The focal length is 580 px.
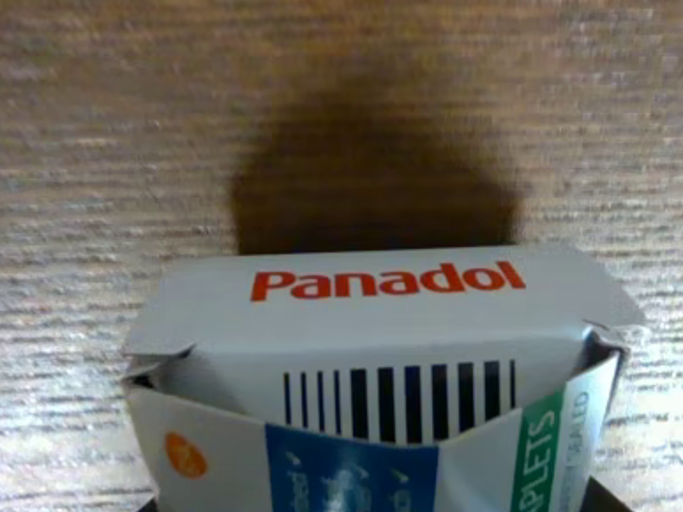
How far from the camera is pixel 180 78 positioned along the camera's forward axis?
2.85 inches

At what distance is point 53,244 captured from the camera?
82 mm

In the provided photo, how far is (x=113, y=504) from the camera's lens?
0.343 ft

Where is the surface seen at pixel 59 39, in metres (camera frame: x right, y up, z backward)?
(-0.033, 0.026, -0.071)

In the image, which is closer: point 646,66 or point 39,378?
point 646,66

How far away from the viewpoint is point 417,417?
5.6 cm

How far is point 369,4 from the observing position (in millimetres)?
68

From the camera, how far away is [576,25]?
0.068 meters

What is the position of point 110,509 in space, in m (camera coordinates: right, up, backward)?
(-0.041, -0.045, -0.105)

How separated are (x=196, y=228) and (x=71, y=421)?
0.137 feet

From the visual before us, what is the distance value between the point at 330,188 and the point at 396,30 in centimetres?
2.1

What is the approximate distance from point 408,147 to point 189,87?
0.028 metres

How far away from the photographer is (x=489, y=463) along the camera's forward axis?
0.055 m

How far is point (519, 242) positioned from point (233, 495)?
0.050 m

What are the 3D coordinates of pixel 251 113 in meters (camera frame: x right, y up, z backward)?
(-0.011, 0.018, -0.074)

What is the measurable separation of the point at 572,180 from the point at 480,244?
15 mm

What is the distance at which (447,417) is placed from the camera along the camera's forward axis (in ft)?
0.183

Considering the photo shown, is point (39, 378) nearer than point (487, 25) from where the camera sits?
No

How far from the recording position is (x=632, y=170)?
75mm

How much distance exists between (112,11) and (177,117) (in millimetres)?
14
